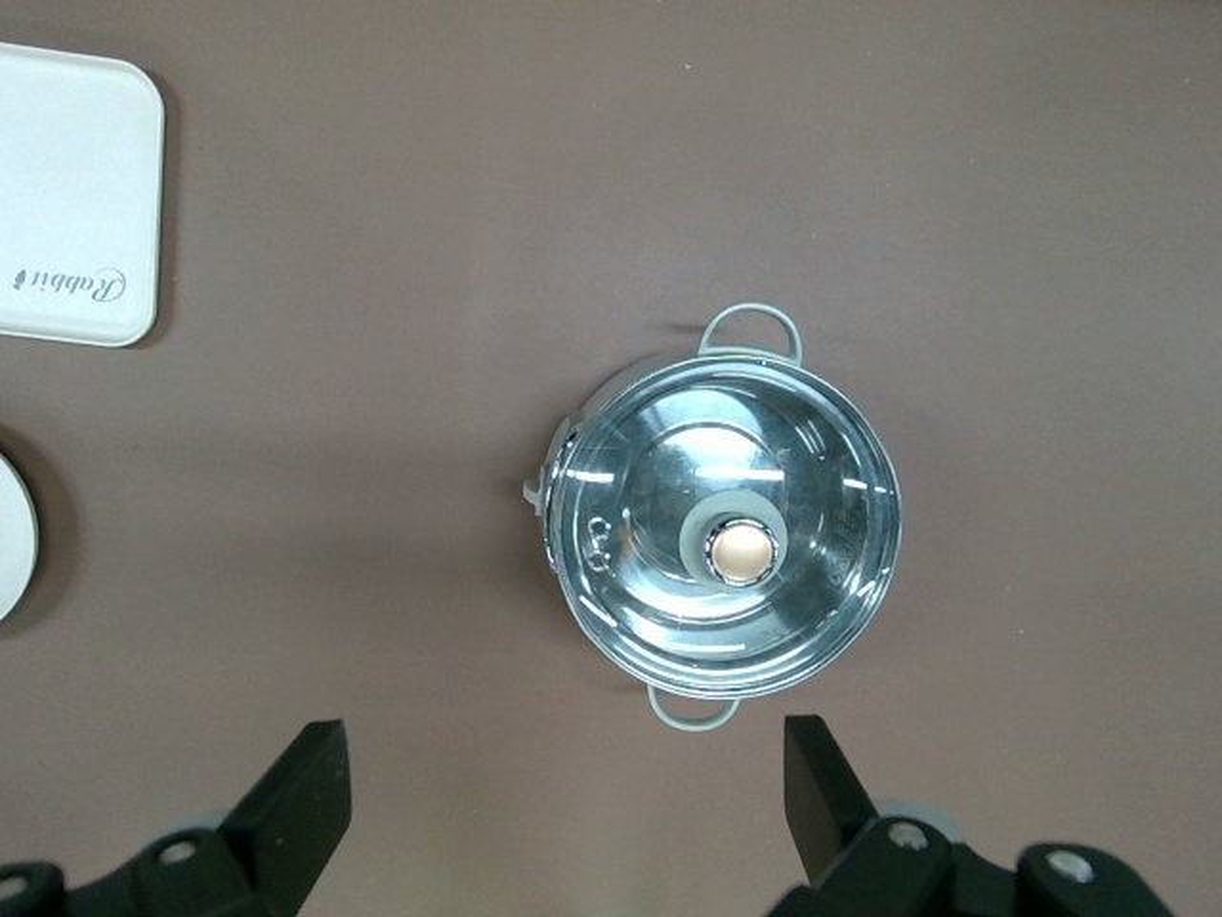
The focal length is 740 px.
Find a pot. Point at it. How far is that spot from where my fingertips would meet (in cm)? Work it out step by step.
Where the fingertips would meet: at (567, 730), depth ~ 16.4 cm
Pot: at (715, 497), depth ~ 47.3 cm
Forward = object depth - fingertip depth = 47.3 - 16.4 = 30.9 cm
Right of the fingertips ~ 7.4 cm
Down from the fingertips ~ -3.7 cm
Distance = sqrt(forward**2 + right**2 + down**2) = sqrt(30.9**2 + 7.4**2 + (-3.7)**2) = 32.0 cm
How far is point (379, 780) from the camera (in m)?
0.657
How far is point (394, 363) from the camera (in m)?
0.610
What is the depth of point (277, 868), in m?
0.118
